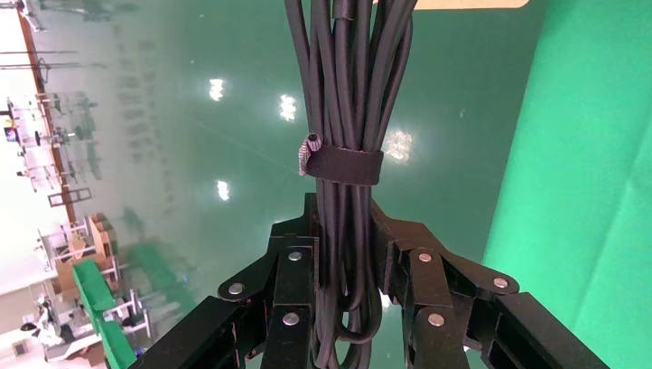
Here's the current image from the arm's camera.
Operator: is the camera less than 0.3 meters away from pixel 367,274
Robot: yes
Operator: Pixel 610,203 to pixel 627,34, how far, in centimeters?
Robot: 16.6 centimeters
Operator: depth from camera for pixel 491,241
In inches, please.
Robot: 21.1 inches
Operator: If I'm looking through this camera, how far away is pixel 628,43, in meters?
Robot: 0.371 meters
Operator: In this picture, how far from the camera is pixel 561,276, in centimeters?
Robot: 47.5 centimeters
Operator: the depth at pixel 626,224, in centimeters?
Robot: 40.9 centimeters
